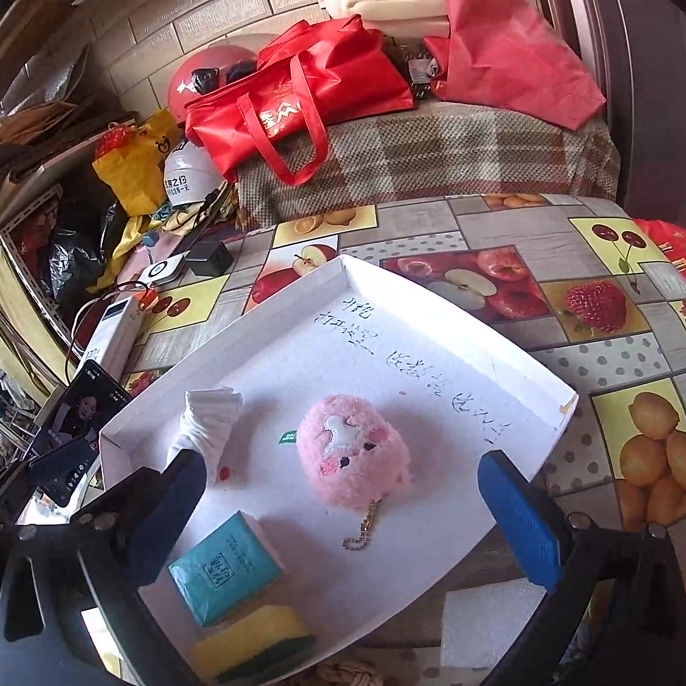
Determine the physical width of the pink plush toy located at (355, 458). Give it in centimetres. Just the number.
5.7
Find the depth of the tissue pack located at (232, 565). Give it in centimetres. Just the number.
15.5
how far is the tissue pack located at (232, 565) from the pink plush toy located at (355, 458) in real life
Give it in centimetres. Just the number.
10.0
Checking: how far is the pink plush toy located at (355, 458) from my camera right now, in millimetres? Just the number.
173
